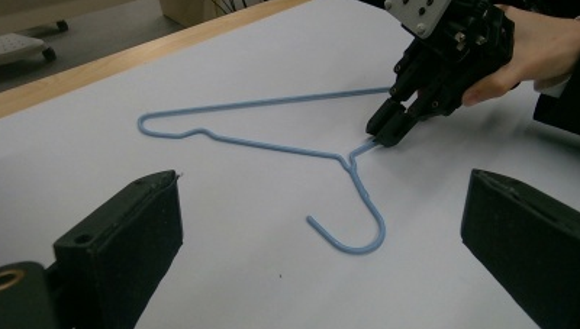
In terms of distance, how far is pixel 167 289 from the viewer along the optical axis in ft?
0.70

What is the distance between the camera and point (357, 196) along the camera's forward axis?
27.2cm

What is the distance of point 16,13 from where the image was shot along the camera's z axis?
1.06m

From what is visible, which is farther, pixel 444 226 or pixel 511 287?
pixel 444 226

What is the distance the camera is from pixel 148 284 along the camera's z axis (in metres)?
0.08

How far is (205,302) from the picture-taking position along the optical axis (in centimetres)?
20.9

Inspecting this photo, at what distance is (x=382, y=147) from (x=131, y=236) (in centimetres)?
27.9

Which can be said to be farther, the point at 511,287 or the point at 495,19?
the point at 495,19

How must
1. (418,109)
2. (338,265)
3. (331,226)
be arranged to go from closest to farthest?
(338,265) → (331,226) → (418,109)

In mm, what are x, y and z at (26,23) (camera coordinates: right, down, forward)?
(-921, -493, 1093)

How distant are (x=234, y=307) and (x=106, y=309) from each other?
16.0 cm

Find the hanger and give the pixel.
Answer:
(273, 145)

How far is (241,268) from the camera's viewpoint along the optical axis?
0.741ft

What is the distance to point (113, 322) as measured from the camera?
2.49 inches

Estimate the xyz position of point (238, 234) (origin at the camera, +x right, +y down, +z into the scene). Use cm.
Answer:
(-4.0, 5.4, 24.5)

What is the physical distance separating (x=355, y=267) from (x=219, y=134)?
18.6 cm

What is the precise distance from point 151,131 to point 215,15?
1450mm

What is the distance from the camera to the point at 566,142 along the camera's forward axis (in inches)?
12.82
